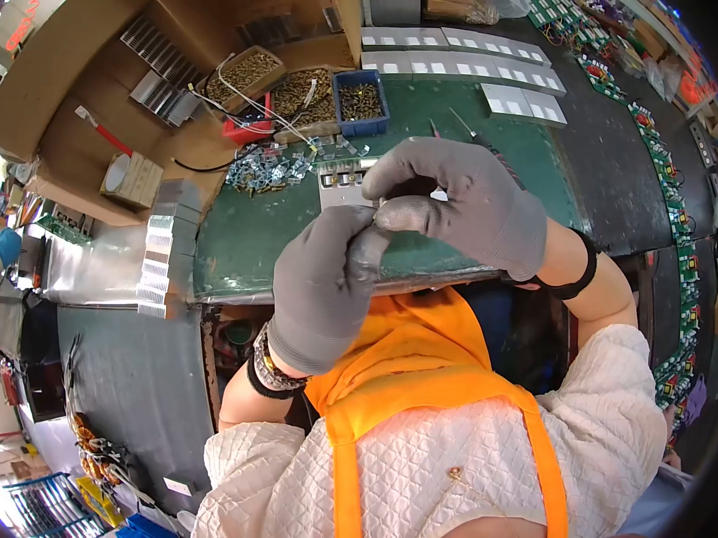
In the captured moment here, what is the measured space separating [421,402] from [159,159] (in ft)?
2.395

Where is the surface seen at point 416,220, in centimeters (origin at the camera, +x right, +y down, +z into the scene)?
(3.6, -3.0, 16.9)

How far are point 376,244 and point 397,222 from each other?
0.022m

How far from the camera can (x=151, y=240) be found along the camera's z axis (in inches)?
16.41

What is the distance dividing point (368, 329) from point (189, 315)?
14.74 inches

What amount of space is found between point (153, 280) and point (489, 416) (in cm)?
54.9

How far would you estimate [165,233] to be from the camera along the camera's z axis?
41.3cm

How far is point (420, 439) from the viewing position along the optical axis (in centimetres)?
19.6

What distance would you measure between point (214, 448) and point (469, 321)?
1.665ft

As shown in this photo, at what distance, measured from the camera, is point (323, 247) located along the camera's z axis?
6.55 inches

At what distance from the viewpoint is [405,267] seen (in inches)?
17.46

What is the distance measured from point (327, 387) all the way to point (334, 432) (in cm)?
30.4

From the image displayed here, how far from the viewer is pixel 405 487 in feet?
0.508

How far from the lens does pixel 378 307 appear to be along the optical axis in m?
0.631

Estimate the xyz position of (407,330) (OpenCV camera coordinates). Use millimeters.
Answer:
(102, 128, 560)

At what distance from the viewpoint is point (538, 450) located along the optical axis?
15.7cm

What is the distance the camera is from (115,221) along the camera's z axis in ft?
1.637

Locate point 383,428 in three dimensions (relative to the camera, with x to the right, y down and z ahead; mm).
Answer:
(25, 144, 219)
